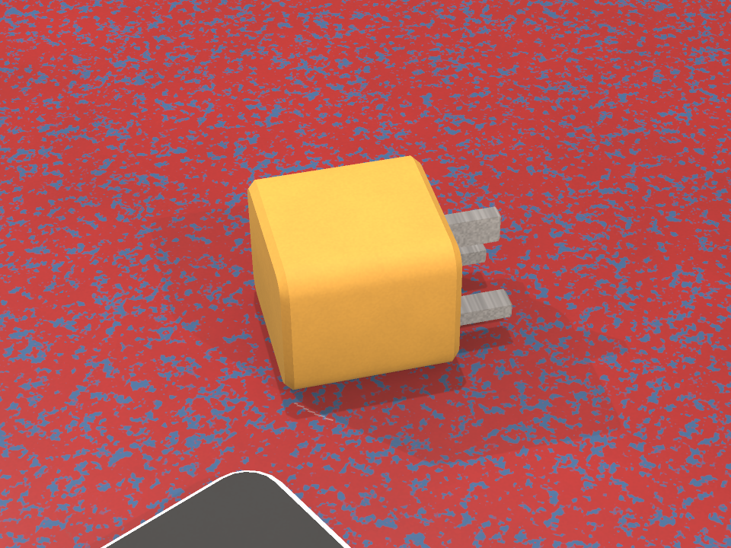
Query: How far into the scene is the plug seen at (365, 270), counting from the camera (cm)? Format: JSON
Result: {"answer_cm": 37.4}
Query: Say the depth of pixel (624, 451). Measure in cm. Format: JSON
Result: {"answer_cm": 37.9}
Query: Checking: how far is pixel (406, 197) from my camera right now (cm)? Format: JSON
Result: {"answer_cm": 39.2}
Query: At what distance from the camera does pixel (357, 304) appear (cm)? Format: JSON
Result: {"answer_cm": 37.7}
